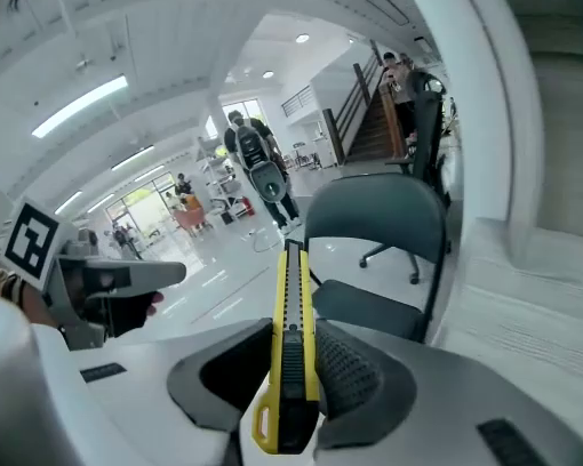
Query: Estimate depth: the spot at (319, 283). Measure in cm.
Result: 68.1 centimeters.
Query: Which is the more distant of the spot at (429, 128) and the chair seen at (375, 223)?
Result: The spot at (429, 128).
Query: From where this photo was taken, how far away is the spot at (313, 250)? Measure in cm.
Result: 161.2 centimeters.
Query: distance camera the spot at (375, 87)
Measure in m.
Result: 3.855 meters.
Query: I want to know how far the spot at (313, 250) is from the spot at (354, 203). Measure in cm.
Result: 119.3 centimeters.
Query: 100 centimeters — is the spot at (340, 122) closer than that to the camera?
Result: No.
